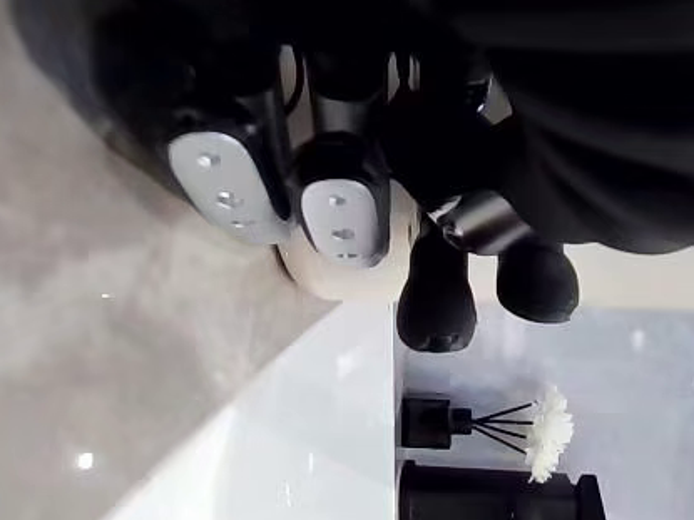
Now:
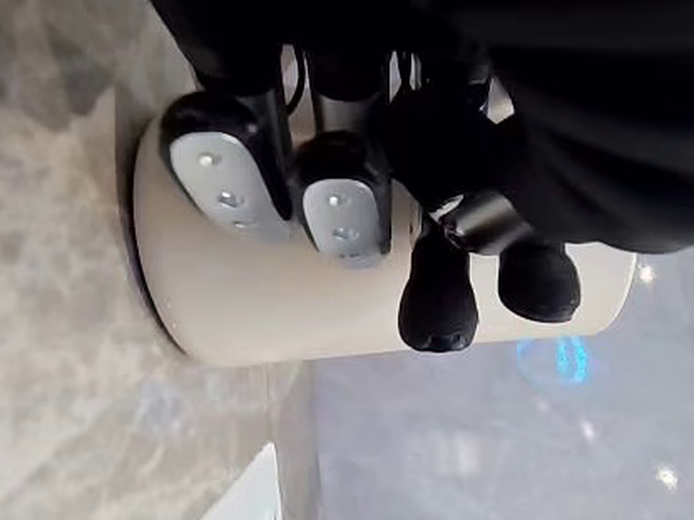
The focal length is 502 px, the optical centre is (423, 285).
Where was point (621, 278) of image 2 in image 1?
hidden
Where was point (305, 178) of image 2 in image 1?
on the gripper
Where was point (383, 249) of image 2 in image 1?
on the gripper
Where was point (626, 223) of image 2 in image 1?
on the gripper
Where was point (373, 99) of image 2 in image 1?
on the gripper
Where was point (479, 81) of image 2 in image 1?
on the gripper
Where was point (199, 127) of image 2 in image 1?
on the gripper
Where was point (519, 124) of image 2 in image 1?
on the gripper
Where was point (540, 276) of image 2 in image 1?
on the gripper
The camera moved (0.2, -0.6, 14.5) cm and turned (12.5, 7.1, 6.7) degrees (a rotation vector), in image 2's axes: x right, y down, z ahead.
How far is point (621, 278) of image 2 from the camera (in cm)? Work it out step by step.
Same point in image 1: hidden, so can't triangulate
Estimated depth ≈ 14.5 cm
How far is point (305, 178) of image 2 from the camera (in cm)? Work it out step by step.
Same point in image 1: it moves with the camera, so can't triangulate
Estimated depth ≈ 9.5 cm
